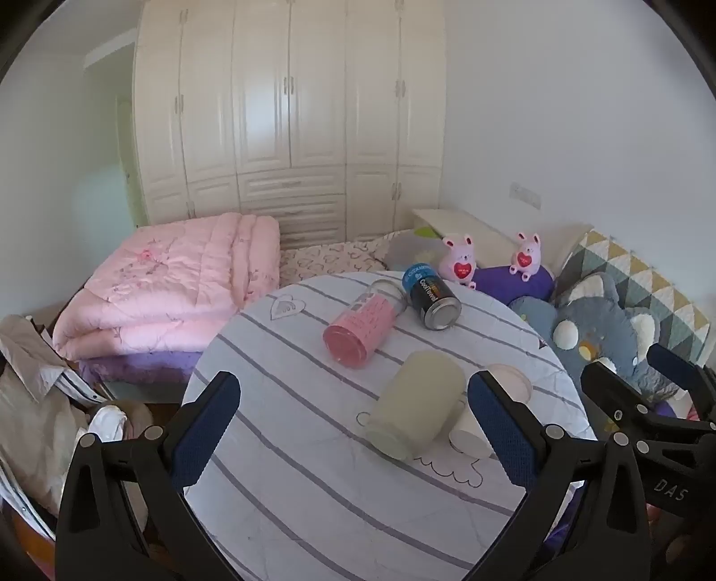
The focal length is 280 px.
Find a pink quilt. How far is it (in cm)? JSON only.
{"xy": [172, 285], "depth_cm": 81.8}
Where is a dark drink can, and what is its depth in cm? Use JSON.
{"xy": [438, 307], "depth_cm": 39.9}
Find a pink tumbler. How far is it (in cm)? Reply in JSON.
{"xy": [361, 327], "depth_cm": 34.3}
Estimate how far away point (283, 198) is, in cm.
190.3
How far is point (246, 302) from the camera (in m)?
0.904
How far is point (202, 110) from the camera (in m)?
1.406
